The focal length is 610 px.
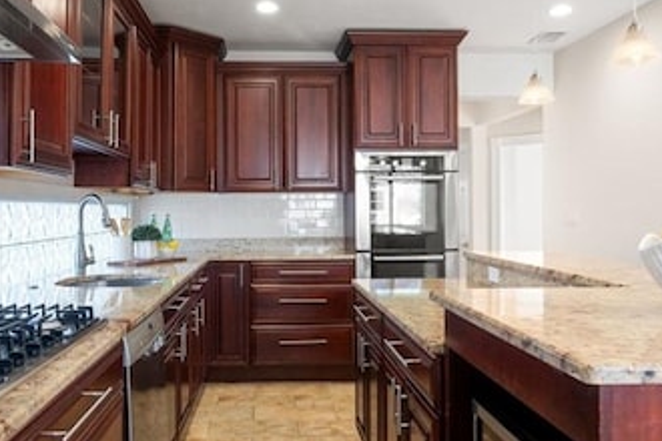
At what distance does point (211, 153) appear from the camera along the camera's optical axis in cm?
458

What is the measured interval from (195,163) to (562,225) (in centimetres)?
312

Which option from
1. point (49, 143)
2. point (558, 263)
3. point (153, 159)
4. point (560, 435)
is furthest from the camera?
point (153, 159)

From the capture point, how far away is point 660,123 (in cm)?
409

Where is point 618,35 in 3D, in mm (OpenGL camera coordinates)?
(2000, 1299, -4473)

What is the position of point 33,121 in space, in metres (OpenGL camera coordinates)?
(-1.01, 0.34, -1.99)

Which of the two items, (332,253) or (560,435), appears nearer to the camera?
(560,435)

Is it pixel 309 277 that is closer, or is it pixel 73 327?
pixel 73 327

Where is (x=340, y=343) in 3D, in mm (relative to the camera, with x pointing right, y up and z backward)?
(51, -879, -4326)

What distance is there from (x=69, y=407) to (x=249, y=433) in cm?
216

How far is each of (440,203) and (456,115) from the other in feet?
2.16

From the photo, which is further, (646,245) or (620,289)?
(620,289)

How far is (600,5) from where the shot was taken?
4.16 m

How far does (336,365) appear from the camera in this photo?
14.3 feet

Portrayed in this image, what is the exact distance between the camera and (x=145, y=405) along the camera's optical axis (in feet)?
6.53

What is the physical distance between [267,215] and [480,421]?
3.65 meters

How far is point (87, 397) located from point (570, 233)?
182 inches

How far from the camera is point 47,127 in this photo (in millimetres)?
2091

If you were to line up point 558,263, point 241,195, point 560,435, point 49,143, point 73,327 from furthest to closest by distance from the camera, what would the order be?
1. point 241,195
2. point 558,263
3. point 49,143
4. point 73,327
5. point 560,435

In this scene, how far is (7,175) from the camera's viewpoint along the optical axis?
93.2 inches

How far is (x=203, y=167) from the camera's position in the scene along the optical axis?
4544 mm

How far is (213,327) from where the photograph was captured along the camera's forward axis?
4204mm

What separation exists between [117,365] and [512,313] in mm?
1101
